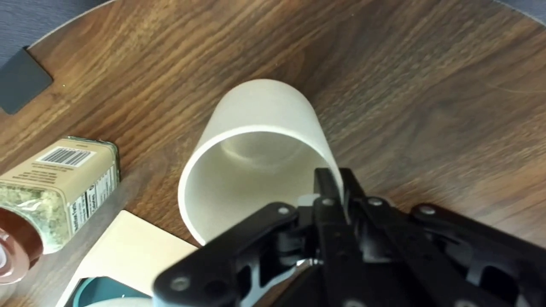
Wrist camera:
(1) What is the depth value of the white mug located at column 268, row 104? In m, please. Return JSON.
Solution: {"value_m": 0.170}
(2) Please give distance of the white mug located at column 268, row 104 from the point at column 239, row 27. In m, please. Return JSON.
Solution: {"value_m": 0.074}
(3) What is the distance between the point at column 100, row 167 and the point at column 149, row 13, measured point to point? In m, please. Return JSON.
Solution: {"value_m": 0.113}
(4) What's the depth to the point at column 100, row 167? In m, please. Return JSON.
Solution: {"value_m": 0.226}
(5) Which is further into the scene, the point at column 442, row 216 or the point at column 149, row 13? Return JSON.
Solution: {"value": "point at column 149, row 13"}
